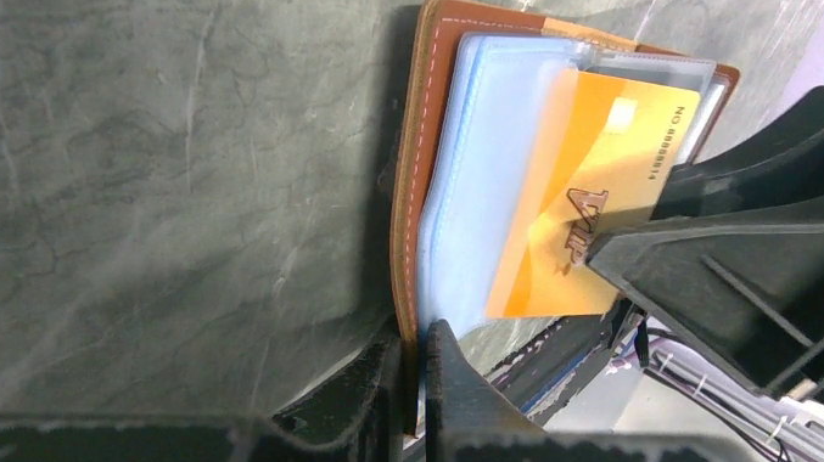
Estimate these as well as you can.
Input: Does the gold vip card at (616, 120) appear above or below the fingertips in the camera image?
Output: In the camera image, the gold vip card at (616, 120) is above the fingertips.
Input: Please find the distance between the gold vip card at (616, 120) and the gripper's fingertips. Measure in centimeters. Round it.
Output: About 9 cm from the gold vip card at (616, 120).
